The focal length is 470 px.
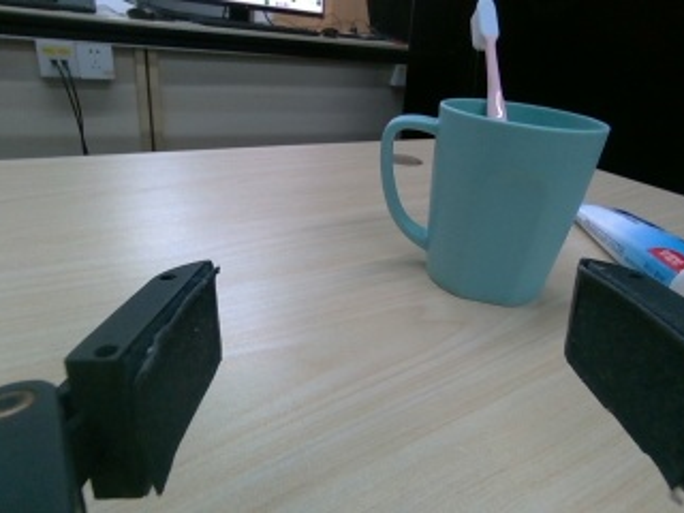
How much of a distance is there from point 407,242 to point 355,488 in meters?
0.202

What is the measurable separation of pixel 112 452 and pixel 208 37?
4.163 ft

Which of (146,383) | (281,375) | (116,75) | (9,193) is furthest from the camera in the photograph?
(116,75)

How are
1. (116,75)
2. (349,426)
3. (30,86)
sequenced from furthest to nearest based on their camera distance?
1. (116,75)
2. (30,86)
3. (349,426)

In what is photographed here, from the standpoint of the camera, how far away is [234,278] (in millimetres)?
262

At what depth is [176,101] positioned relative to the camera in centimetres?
139.4

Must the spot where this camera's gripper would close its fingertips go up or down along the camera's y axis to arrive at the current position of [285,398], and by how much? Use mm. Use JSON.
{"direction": "down", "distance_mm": 48}

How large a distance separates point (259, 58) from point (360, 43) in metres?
0.359

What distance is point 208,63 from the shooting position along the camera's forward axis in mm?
1396

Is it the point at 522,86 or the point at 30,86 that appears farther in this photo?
the point at 522,86

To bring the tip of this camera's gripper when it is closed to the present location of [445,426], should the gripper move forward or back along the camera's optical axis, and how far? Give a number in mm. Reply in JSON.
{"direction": "forward", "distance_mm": 64}

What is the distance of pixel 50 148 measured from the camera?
125.2 centimetres

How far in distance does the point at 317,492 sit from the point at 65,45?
1.359 meters

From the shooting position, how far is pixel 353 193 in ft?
1.366

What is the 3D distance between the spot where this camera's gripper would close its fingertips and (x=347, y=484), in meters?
0.077

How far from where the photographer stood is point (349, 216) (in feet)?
1.190

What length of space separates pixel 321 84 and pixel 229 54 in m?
0.348

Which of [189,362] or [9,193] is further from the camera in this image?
[9,193]

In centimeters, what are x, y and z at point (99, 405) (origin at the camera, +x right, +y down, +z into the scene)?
(-3.3, 2.0, 6.2)

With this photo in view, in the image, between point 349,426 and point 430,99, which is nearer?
point 349,426

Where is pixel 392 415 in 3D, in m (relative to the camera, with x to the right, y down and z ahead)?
(0.020, 0.062, 0.180)

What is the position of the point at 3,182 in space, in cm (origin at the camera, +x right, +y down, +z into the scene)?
(-26.1, -5.7, 35.9)

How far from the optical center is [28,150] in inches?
48.43

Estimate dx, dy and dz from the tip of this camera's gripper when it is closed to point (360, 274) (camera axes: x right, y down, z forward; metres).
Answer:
(0.000, 0.003, 0.167)

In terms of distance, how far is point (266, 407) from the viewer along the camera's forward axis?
0.178 meters

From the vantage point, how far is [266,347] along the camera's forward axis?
8.30 inches

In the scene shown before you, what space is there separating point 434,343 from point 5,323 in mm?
197
